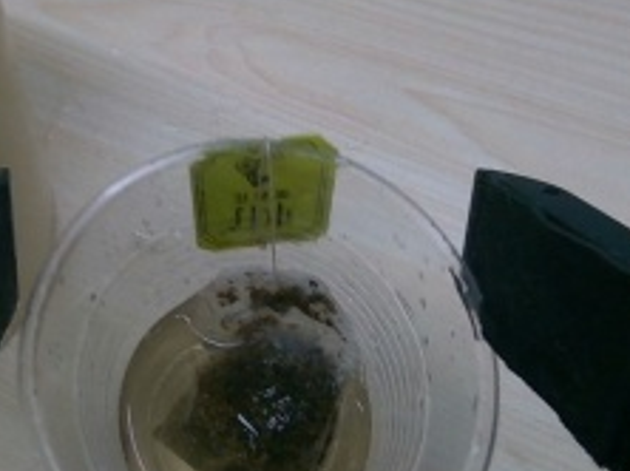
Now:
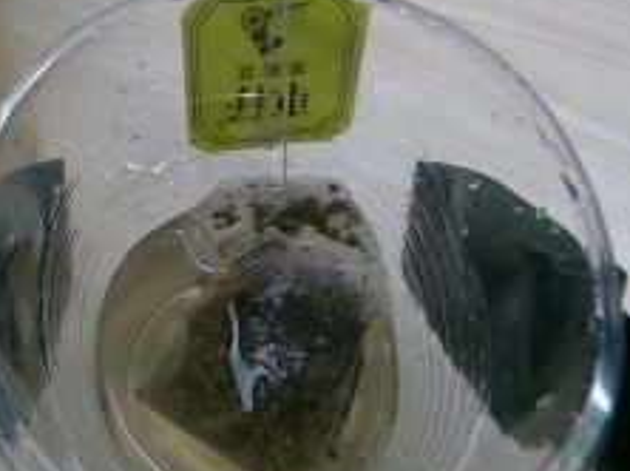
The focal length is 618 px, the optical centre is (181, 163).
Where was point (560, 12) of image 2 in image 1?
[515, 83]
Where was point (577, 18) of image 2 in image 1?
[530, 88]
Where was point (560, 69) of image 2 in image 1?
[514, 137]
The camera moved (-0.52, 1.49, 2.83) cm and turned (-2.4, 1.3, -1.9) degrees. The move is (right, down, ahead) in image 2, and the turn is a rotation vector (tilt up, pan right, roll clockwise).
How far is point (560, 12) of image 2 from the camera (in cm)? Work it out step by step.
Same point in image 1: (515, 83)
Lens distortion: small
Corrected for the turn = (515, 83) rotated by (2.4, -1.3, 1.9) degrees = (502, 68)
Parallax in x = 502 - 560 = -58 px
Pixels from centre = 502 - 181 = 321 px
Depth = (focal length · move right - pixels from centre · move ahead) / parallax = (618 · (-0.52) - 321 · 2.83) / (-58) = (-321.36 - 908.43) / (-58) = -1229.79 / (-58) = 21.2 cm
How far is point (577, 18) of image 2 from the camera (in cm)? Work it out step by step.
Same point in image 1: (530, 88)
Lens distortion: small
Corrected for the turn = (530, 88) rotated by (2.4, -1.3, 1.9) degrees = (516, 74)
Parallax in x = 516 - 577 = -61 px
Pixels from centre = 516 - 181 = 335 px
Depth = (focal length · move right - pixels from centre · move ahead) / parallax = (618 · (-0.52) - 335 · 2.83) / (-61) = (-321.36 - 948.05) / (-61) = -1269.41 / (-61) = 20.8 cm
